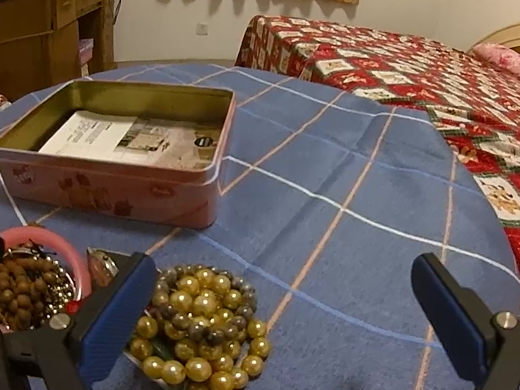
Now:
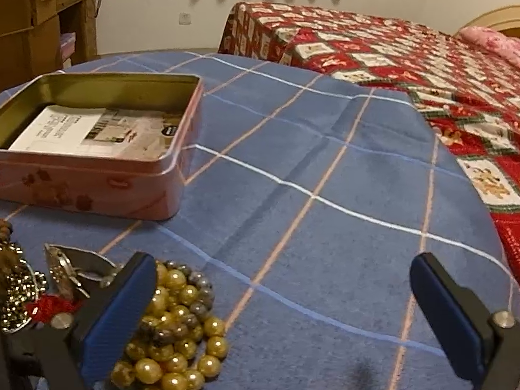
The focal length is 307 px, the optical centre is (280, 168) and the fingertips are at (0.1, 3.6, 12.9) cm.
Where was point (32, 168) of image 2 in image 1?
[68, 172]
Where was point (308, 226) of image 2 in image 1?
[339, 237]
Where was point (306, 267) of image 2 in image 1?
[339, 274]
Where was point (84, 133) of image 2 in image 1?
[116, 140]
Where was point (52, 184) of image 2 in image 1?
[89, 188]
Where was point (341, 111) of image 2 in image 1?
[365, 128]
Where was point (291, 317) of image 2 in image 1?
[327, 319]
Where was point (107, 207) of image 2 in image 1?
[146, 213]
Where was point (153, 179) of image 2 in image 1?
[196, 188]
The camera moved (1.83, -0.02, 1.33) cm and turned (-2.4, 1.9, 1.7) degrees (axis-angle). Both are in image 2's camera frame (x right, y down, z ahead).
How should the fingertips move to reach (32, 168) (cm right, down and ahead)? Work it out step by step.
In image 1: (68, 172)
Lens distortion: too large to triangulate
Depth by eye ≈ 16.2 cm
Right of the camera ≈ -17.3 cm
Down from the camera ≈ 0.0 cm
Offset = (right, down, depth) − fingertips = (-17.3, 0.0, 16.2) − (0.1, 3.6, 12.9) = (-17.4, -3.6, 3.3) cm
Would the fingertips close on that exact spot? no
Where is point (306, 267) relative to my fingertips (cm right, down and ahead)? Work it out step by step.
In image 1: (339, 274)
Lens distortion: too large to triangulate
Depth by eye ≈ 18.2 cm
Right of the camera ≈ 1.6 cm
Down from the camera ≈ 6.1 cm
Offset = (right, down, depth) − fingertips = (1.6, 6.1, 18.2) − (0.1, 3.6, 12.9) = (1.5, 2.5, 5.3) cm
Would the fingertips close on that exact spot? no
